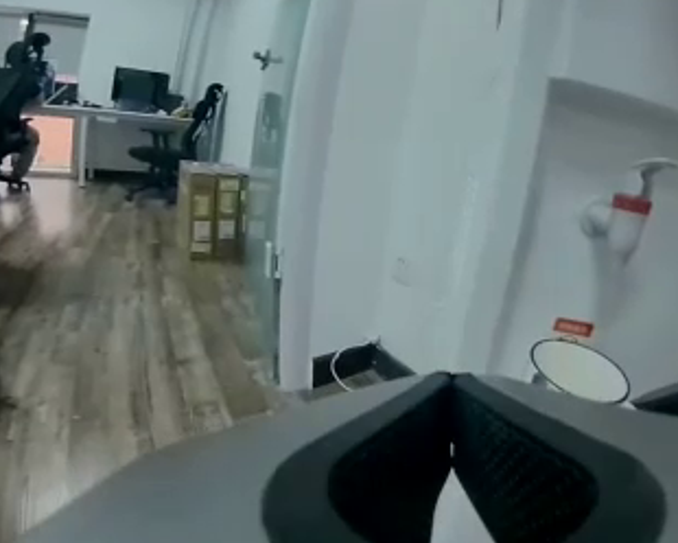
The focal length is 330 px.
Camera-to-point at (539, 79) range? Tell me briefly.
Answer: 15.3 cm, roughly.
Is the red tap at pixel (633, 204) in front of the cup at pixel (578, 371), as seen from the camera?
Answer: Yep.
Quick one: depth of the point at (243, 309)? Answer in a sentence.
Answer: The depth is 137.5 cm.
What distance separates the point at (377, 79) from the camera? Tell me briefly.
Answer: Looks like 72.9 cm.
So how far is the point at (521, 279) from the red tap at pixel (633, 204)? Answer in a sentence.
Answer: It's about 10.1 cm.
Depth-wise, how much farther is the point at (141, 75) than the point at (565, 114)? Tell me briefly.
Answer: 287.8 cm more distance.
